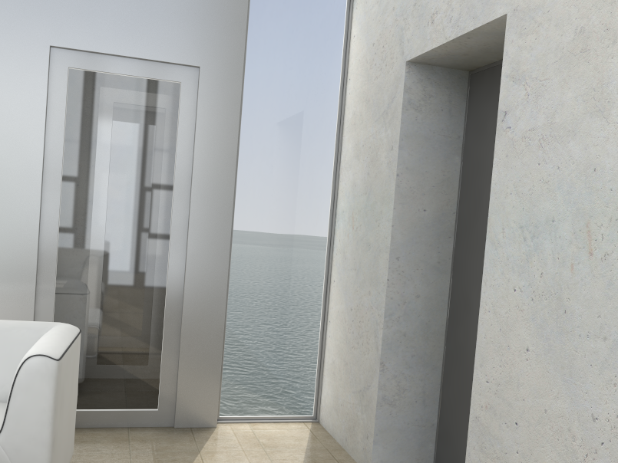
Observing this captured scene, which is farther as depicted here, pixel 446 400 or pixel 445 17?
pixel 446 400

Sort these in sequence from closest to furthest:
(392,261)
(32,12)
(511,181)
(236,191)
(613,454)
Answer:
1. (613,454)
2. (511,181)
3. (392,261)
4. (32,12)
5. (236,191)

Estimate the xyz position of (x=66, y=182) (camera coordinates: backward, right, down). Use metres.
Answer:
(-3.77, -1.34, -0.27)

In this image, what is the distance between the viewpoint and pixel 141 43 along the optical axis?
151 inches

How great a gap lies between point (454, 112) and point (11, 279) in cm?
251

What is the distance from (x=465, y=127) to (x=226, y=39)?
1.48 metres

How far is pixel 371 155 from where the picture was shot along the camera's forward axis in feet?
12.3

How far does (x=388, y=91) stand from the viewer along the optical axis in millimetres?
3587

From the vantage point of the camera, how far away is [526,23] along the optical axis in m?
2.40

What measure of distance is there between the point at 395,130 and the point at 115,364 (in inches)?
80.6

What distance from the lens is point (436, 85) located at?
3441 mm

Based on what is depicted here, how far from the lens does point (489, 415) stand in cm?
243

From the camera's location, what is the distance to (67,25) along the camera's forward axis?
3.71m

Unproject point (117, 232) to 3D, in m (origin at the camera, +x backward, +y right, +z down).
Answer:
(-3.86, -1.08, 0.01)

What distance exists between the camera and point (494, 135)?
320 cm

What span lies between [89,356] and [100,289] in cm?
39

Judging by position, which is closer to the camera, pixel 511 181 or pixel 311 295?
pixel 511 181

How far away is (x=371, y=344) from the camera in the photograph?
11.6 ft

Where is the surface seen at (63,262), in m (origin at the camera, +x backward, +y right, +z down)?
(-3.79, -1.36, 0.17)

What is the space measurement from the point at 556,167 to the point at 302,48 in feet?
7.78

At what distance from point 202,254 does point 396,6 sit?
1.74 m

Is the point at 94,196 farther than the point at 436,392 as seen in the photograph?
Yes

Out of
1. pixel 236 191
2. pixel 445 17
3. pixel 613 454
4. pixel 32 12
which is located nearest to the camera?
pixel 613 454
